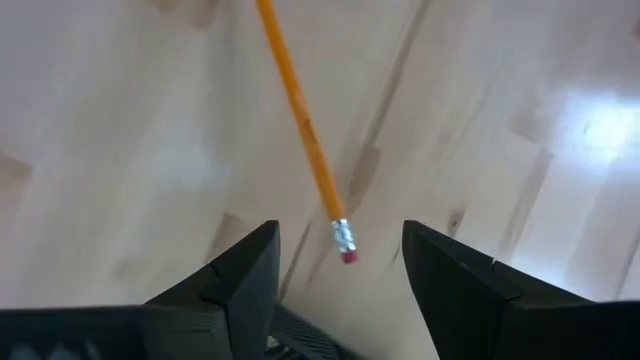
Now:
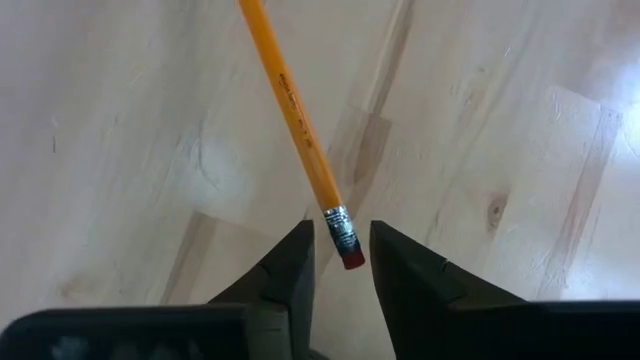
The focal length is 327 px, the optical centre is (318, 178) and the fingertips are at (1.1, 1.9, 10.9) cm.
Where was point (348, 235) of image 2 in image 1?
[348, 241]
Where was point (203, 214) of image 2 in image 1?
[232, 217]
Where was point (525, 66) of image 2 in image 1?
[484, 113]
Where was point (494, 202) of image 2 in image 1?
[453, 217]
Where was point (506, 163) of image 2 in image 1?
[465, 187]
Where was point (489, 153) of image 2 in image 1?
[453, 179]
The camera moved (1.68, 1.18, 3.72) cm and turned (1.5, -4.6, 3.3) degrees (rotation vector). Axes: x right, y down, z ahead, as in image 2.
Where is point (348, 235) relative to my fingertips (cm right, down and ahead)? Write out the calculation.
Match in image 1: (348, 241)
Lens distortion: small
Without the rotation = (348, 241) rotated by (-1.5, 4.6, -3.3) degrees = (379, 248)
Parallax in x = 379 − 348 = 31 px
Pixels from centre = 379 − 318 = 61 px
Depth = (focal length × move right − pixels from centre × move ahead) ÷ parallax = (327 × 1.68 − 61 × 3.72) ÷ 31 = (549.36 − 226.92) ÷ 31 = 322.44 ÷ 31 = 10.4 cm
Right of the camera = (x − centre x) × depth ÷ focal length = (348 − 318) × 10.4 ÷ 327 = 1.0 cm
Down from the camera = (y − centre y) × depth ÷ focal length = (235 − 178) × 10.4 ÷ 327 = 1.8 cm
Offset = (right, down, depth) − fingertips = (1.0, 1.8, 10.4) − (1.1, 1.9, 10.9) = (-0.1, -0.1, -0.5) cm
Between the fingers? yes
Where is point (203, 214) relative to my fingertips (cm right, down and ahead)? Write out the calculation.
Match in image 1: (232, 217)
Lens distortion: small
Without the rotation = (232, 217) rotated by (-1.5, 4.6, -3.3) degrees = (262, 229)
Parallax in x = 262 − 203 = 59 px
Pixels from centre = 262 − 318 = -56 px
Depth = (focal length × move right − pixels from centre × move ahead) ÷ parallax = (327 × 1.68 − (-56) × 3.72) ÷ 59 = (549.36 − (-208.32)) ÷ 59 = 757.68 ÷ 59 = 12.8 cm
Right of the camera = (x − centre x) × depth ÷ focal length = (203 − 318) × 12.8 ÷ 327 = -4.5 cm
Down from the camera = (y − centre y) × depth ÷ focal length = (214 − 178) × 12.8 ÷ 327 = 1.4 cm
Offset = (right, down, depth) − fingertips = (-4.5, 1.4, 12.8) − (1.1, 1.9, 10.9) = (-5.6, -0.5, 1.9) cm
Between the fingers? no
